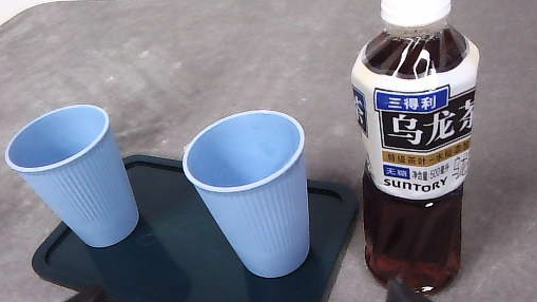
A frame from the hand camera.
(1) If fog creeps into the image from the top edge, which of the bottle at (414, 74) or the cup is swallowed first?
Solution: the bottle
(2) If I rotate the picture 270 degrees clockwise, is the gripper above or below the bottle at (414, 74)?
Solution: below
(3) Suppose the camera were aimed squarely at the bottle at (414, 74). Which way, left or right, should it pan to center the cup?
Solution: left
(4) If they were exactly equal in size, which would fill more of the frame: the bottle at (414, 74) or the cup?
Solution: the bottle
